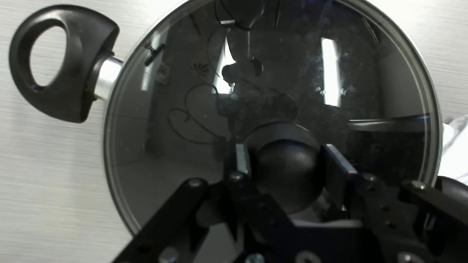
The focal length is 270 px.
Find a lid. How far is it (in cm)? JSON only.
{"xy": [239, 66], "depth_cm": 19.5}
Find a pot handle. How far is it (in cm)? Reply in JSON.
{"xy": [62, 99], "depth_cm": 19.0}
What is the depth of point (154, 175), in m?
0.209
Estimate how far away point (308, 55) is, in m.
0.193
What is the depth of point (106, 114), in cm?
19.8
